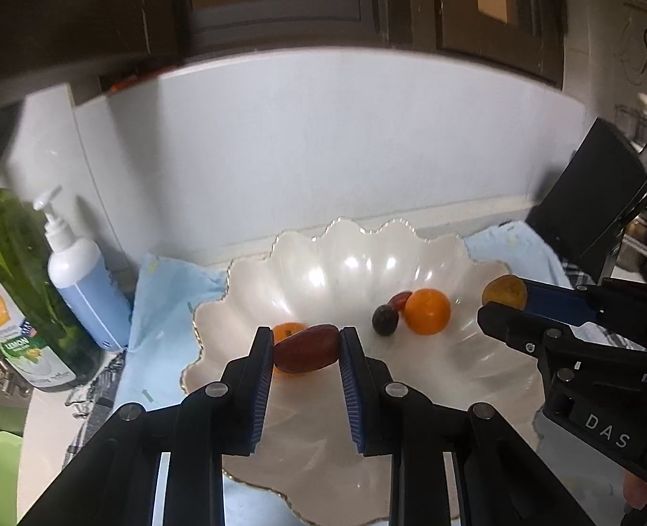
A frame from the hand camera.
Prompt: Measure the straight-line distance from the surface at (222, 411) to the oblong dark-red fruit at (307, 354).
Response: 5.1 cm

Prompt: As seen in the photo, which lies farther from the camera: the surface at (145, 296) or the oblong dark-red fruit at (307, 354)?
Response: The surface at (145, 296)

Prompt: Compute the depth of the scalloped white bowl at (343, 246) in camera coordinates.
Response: 30.8 cm

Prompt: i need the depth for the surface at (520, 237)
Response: 34.4 cm

